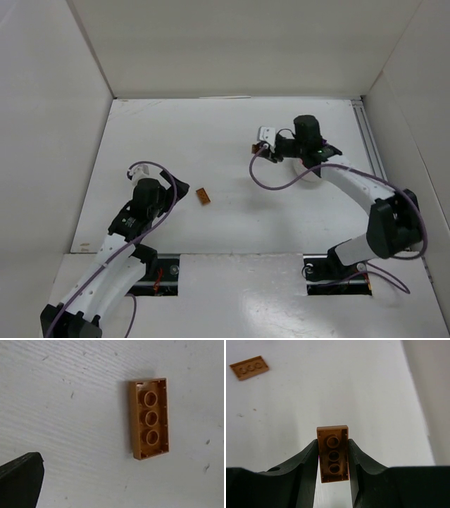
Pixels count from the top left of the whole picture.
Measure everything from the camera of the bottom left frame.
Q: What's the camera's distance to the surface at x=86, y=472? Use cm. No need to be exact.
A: approx. 25cm
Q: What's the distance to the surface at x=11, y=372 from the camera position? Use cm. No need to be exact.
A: approx. 21cm
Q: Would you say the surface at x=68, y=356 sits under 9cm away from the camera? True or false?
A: false
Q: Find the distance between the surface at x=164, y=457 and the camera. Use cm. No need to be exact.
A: approx. 29cm
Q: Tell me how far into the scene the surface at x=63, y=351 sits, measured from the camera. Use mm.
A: approx. 228mm
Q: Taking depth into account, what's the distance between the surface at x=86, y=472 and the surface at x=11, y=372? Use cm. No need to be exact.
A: approx. 9cm
